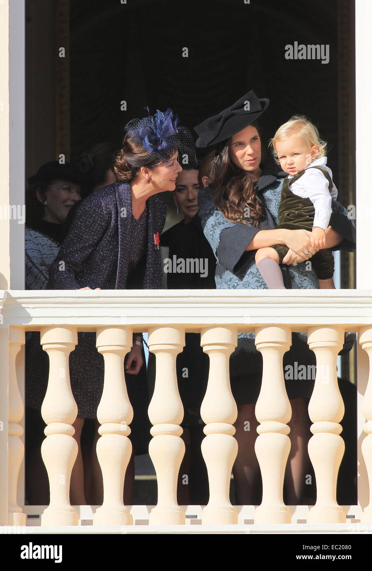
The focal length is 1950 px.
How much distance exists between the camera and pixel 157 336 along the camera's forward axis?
6723mm

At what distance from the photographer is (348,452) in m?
10.8

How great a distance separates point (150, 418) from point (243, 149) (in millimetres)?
2069

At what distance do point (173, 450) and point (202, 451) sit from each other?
102 mm

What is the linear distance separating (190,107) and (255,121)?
11.6 ft

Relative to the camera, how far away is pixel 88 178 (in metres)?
9.46

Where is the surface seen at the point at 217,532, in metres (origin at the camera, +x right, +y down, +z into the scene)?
(0.10, 0.79, 6.29)

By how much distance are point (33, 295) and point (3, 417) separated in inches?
17.0

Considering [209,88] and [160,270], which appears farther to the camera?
[209,88]

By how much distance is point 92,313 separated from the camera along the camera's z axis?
6707mm

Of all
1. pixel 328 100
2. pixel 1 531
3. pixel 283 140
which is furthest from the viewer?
pixel 328 100

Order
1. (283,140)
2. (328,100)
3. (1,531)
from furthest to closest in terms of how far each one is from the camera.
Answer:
(328,100) > (283,140) > (1,531)

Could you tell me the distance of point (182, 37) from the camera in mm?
12172

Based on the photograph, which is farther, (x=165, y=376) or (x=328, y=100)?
(x=328, y=100)

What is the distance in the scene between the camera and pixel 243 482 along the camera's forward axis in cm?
774

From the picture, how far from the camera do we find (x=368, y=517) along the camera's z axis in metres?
6.62

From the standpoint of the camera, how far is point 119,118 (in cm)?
1222

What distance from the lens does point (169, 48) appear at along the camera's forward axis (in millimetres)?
12203

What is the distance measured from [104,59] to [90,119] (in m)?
0.38

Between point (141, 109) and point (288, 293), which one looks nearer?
point (288, 293)

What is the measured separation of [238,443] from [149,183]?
1.18 meters

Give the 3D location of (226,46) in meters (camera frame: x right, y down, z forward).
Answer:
(0.25, -1.50, 12.20)

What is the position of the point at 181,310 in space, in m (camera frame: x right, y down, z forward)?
(-0.02, 0.09, 6.69)
